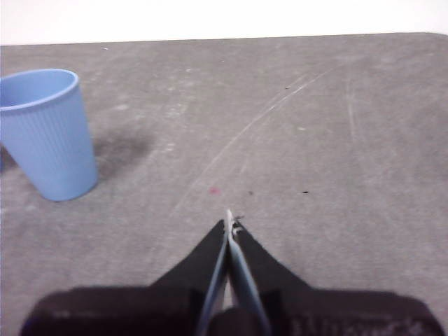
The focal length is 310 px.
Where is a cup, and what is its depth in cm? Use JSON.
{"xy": [44, 129], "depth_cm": 25.5}
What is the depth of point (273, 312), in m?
0.064
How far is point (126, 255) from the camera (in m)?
0.256
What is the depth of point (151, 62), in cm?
60.5
